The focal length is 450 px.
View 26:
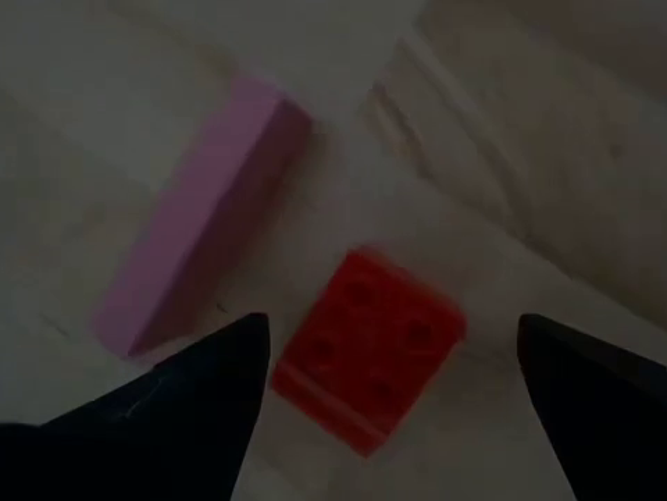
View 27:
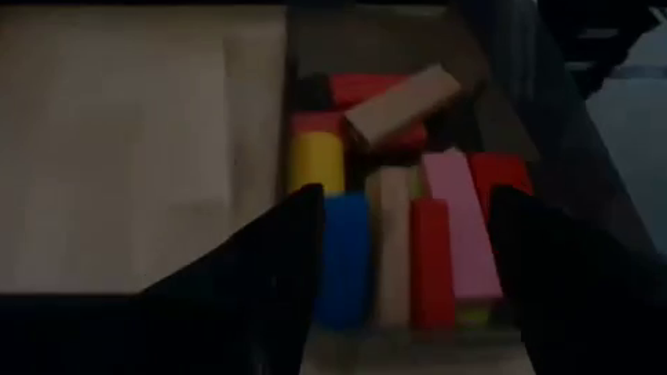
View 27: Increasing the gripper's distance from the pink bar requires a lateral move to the left.
